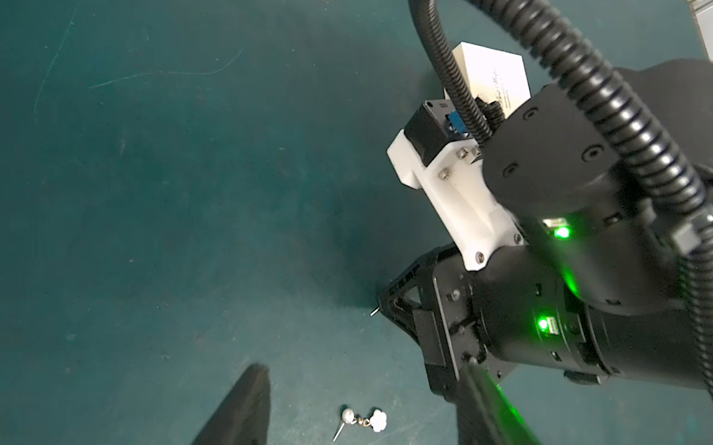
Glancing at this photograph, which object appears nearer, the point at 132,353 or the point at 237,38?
the point at 132,353

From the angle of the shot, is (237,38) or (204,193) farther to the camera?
(237,38)

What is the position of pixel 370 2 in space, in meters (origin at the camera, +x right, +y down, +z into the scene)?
(0.013, -0.196, 0.355)

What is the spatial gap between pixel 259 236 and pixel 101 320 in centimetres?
9.6

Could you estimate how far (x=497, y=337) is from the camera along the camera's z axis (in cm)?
19.4

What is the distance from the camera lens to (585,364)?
160 mm

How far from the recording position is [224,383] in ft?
0.835

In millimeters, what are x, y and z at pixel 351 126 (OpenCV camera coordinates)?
(-4, -76, 322)

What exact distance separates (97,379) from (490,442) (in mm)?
225

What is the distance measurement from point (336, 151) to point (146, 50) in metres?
0.149

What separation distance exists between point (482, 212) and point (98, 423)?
223 mm

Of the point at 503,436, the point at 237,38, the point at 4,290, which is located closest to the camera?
the point at 503,436

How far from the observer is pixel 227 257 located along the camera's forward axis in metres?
0.266

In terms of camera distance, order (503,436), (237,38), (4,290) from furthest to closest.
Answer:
(237,38) > (4,290) > (503,436)

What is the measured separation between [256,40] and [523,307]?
0.257 m

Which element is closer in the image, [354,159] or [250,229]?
[250,229]

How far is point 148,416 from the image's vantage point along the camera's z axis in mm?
237

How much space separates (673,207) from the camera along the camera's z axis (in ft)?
0.272

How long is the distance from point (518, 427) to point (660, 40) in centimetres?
74.9

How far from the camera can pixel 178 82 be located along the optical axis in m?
0.271

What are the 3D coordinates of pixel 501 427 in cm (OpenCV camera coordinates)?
(2.7, 3.4, 7.8)

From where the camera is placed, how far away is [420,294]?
21.6 centimetres

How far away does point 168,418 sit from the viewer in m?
0.240
